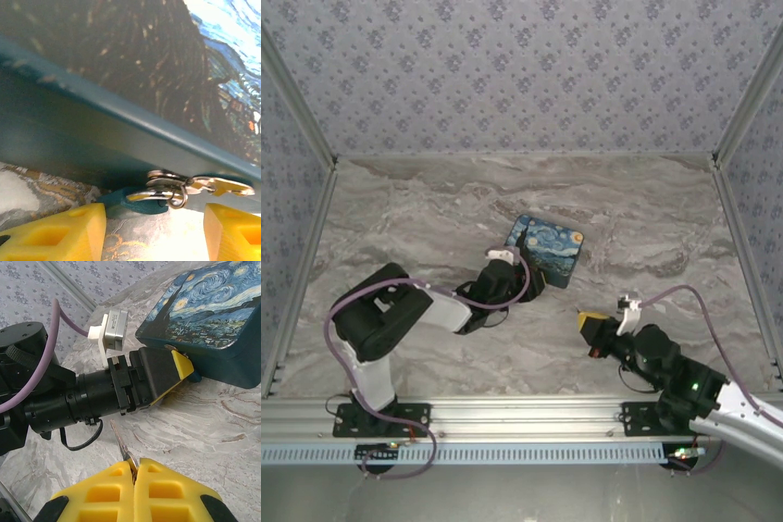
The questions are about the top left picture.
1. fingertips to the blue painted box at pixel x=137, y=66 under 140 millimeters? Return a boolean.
true
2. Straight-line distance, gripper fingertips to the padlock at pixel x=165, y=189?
2.5 centimeters
